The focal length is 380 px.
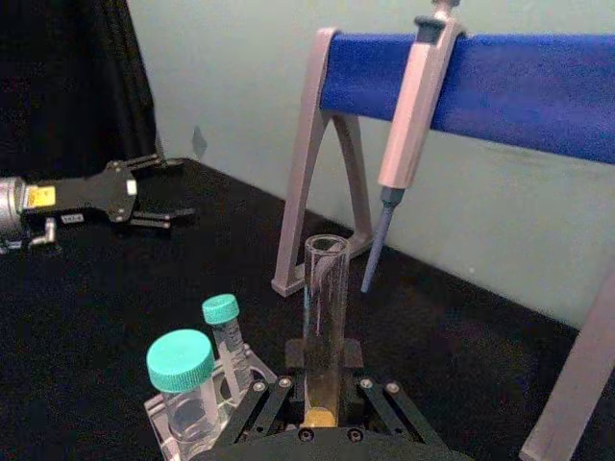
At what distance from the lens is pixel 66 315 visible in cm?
41.4

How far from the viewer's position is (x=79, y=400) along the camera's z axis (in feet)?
1.040

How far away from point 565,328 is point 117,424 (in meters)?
0.421

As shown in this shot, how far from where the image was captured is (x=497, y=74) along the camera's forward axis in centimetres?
24.9

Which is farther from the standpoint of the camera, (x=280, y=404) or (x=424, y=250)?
(x=424, y=250)

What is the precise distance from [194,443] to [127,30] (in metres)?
0.926

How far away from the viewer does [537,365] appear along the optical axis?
0.339 metres

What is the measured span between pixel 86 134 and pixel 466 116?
3.054ft

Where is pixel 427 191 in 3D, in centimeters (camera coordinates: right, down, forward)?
(14.7, -4.7, 45.6)

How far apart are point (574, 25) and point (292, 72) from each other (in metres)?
0.350

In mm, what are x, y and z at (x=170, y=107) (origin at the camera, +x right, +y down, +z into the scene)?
(-314, -289, 880)

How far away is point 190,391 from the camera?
0.200 meters

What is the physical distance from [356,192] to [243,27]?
0.341 m

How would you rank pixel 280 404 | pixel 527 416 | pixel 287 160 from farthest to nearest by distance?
pixel 287 160, pixel 527 416, pixel 280 404

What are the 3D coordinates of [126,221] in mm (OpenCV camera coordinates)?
(-167, -9, 353)

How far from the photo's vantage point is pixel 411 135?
0.895 ft

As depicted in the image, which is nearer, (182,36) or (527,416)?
(527,416)

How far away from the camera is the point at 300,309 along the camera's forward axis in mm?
417

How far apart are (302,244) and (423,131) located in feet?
0.940

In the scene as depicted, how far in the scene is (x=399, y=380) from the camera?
0.330 metres

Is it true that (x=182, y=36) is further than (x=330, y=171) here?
Yes

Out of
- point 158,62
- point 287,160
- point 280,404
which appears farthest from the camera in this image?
point 158,62

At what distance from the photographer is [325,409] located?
145 mm
